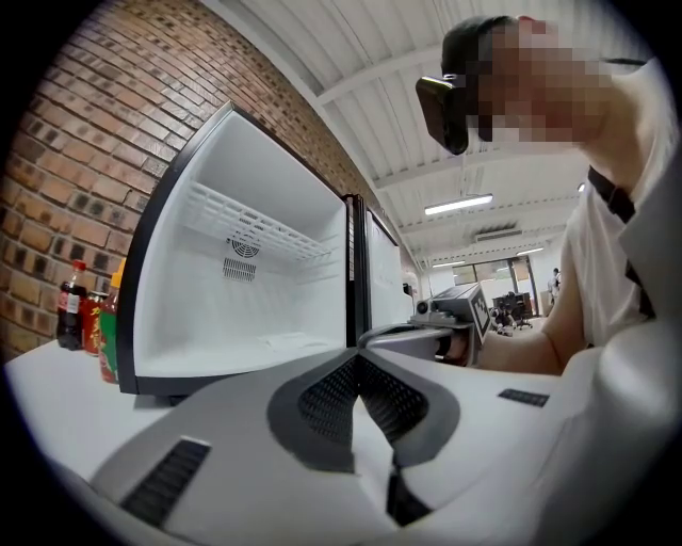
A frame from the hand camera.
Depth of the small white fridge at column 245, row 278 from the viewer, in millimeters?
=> 374 millimeters
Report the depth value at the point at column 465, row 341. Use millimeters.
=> 161 millimeters
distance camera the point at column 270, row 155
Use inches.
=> 11.3 inches
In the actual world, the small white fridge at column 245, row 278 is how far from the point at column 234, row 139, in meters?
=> 0.325 meters
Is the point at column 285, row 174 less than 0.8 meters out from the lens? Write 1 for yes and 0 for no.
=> 1
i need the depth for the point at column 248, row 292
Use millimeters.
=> 377 millimeters
